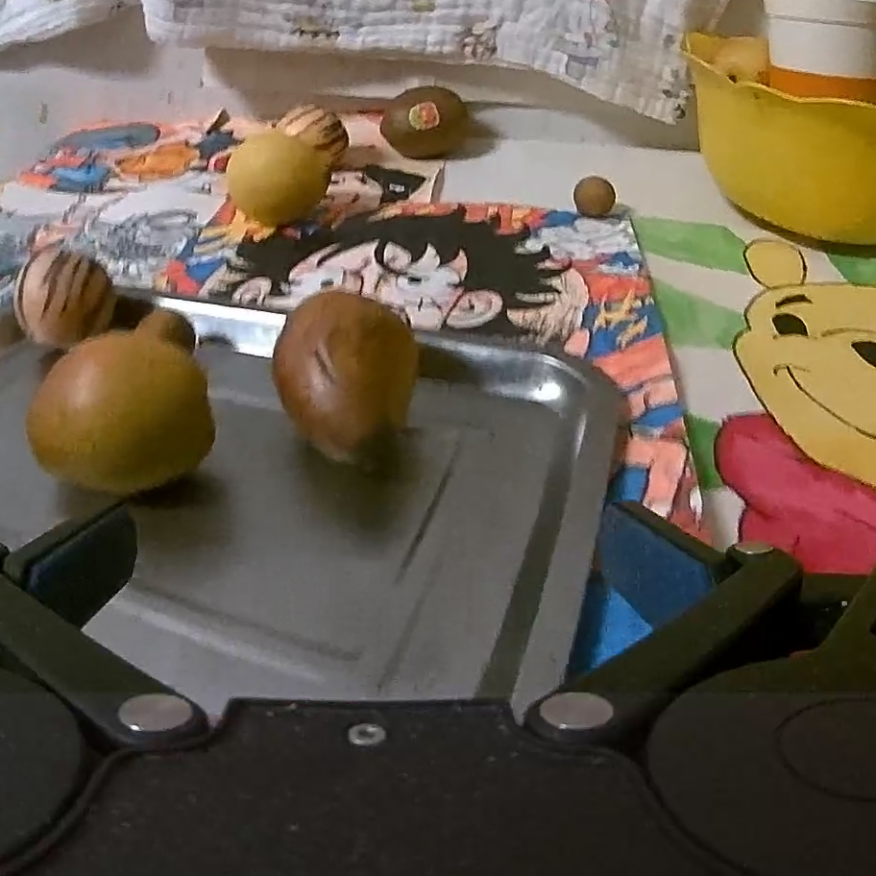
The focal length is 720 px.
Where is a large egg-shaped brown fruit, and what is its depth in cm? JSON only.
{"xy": [121, 418], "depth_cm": 21.5}
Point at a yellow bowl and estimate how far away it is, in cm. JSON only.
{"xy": [831, 171], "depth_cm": 33.2}
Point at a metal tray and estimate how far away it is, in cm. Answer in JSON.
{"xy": [287, 574], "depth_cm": 21.0}
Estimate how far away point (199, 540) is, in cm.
22.3
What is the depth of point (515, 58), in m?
0.501
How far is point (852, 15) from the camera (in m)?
0.311
